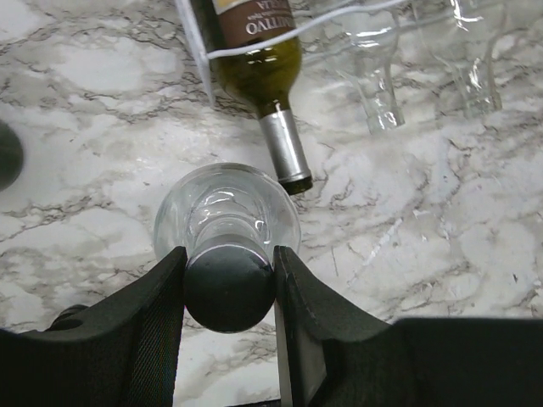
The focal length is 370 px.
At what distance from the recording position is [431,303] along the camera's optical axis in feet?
1.28

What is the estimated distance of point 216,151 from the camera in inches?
13.78

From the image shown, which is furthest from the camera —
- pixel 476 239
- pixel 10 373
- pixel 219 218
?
pixel 476 239

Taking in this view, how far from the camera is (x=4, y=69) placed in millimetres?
320

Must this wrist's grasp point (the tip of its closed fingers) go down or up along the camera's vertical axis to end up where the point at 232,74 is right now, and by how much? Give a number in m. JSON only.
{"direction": "up", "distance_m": 0.121}

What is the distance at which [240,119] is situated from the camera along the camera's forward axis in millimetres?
350

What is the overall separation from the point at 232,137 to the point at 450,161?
22.0 cm

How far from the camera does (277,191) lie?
225 millimetres

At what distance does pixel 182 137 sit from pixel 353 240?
0.20m

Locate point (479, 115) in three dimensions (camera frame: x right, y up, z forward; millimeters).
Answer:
(208, 88, 380)

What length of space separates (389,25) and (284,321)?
0.34 m

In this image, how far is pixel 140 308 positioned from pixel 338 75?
0.33 meters

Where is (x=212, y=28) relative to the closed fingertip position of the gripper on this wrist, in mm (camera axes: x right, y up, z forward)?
(-28, 152, 126)

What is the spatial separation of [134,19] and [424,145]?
0.30 metres

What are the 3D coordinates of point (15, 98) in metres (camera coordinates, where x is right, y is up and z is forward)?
(-0.236, 0.097, 0.323)

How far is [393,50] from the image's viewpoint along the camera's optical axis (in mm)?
363

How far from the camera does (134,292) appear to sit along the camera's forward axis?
0.09 meters

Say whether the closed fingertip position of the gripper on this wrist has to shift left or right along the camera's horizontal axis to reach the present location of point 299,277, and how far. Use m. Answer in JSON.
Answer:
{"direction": "right", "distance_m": 0.024}

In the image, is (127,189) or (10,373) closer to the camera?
(10,373)

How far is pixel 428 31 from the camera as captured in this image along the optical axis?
0.36 metres

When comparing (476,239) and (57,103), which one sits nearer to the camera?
(57,103)

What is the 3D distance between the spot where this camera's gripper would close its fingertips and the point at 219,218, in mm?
34

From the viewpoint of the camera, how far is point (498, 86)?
37.9 centimetres

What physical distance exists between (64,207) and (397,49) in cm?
35.5

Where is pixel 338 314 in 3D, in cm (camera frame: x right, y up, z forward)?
(1.4, -2.4, 8.0)

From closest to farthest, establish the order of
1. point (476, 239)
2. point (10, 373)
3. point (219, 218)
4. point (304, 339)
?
point (10, 373) < point (304, 339) < point (219, 218) < point (476, 239)
